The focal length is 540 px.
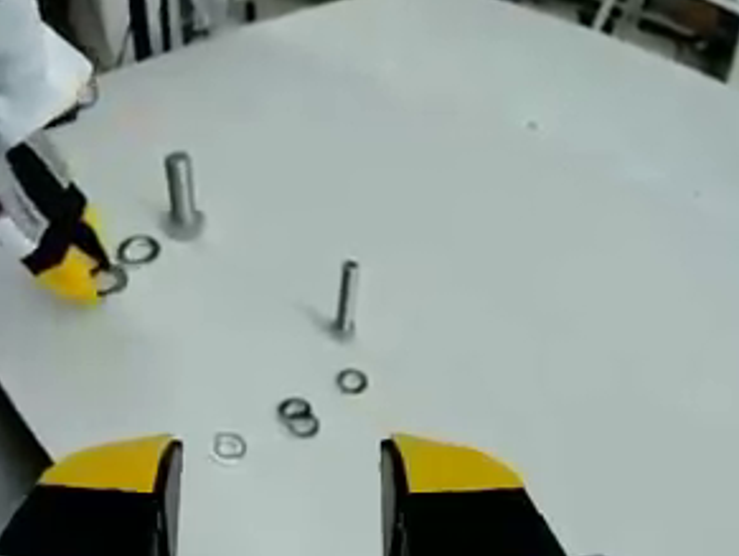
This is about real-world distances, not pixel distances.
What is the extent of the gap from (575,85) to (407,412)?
2.073ft

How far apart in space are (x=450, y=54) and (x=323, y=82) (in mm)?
245

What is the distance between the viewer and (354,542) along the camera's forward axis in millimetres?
252

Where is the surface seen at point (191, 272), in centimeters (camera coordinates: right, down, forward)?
(-12.9, -0.2, 37.7)

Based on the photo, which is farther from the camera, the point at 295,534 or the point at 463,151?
the point at 463,151

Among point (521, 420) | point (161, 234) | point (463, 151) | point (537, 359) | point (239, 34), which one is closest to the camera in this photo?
point (521, 420)

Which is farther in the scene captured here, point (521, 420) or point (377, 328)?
point (377, 328)

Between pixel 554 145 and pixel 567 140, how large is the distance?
29mm

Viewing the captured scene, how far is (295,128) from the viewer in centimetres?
55.2

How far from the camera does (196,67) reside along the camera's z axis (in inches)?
26.02

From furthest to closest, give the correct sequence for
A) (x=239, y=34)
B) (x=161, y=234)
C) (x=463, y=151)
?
(x=239, y=34) > (x=463, y=151) > (x=161, y=234)

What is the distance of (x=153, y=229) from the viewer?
16.01 inches

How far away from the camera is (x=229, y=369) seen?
1.055ft

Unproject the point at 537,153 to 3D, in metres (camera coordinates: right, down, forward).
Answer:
(0.189, -0.130, 0.564)

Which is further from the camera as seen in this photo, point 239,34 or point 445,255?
point 239,34

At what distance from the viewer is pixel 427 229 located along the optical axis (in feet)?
1.462

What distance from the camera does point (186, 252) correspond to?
392 millimetres

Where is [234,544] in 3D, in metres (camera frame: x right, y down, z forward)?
(-0.060, 0.136, 0.242)

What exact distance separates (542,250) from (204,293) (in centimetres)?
27.5

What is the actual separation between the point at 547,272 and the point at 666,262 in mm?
137

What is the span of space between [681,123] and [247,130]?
2.092 feet

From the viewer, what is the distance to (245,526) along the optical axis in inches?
9.84

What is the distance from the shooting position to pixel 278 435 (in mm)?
292
